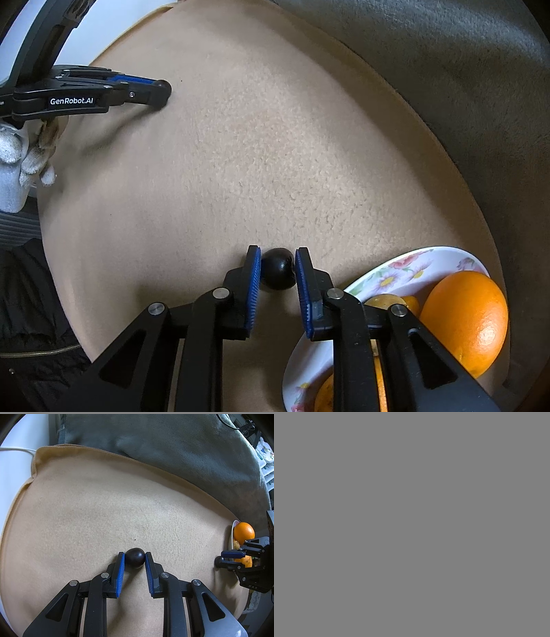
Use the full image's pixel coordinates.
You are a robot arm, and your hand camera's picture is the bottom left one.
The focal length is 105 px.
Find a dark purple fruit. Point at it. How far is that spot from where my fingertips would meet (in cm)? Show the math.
Where the fingertips would meet: at (134, 555), depth ≈ 13.1 cm
Dark purple fruit: at (135, 558), depth ≈ 11.3 cm
Forward = object depth − fingertip depth = 11.3 − 13.1 = -1.8 cm
Right of the fingertips ≈ 0.1 cm
Down from the fingertips ≈ -0.1 cm
Total distance = √(forward² + right² + down²) = √((-1.8)² + 0.1² + (-0.1)²) = 1.8 cm
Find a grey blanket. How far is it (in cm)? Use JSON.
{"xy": [171, 448], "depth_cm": 12.2}
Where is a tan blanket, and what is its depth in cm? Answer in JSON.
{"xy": [86, 517], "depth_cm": 12.7}
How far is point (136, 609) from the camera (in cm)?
10.8
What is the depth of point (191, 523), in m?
0.175
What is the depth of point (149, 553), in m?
0.116
